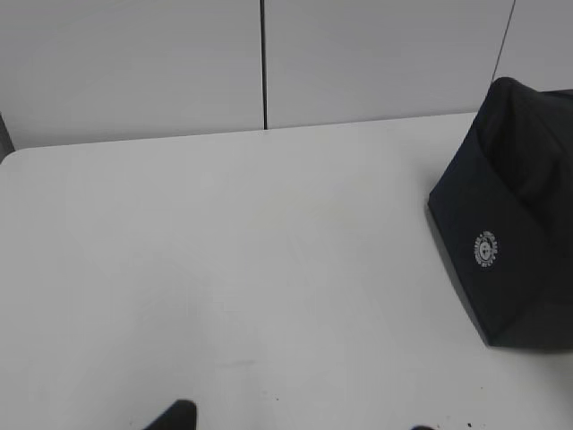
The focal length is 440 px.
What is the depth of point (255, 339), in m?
0.428
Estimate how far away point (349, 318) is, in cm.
44.1
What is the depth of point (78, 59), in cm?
59.6
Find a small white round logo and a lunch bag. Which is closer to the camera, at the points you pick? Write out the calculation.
Small white round logo: pixel (485, 250), depth ≈ 41.7 cm
Lunch bag: pixel (519, 224), depth ≈ 37.6 cm
Compare the depths: 37.6 < 41.7
Answer: lunch bag
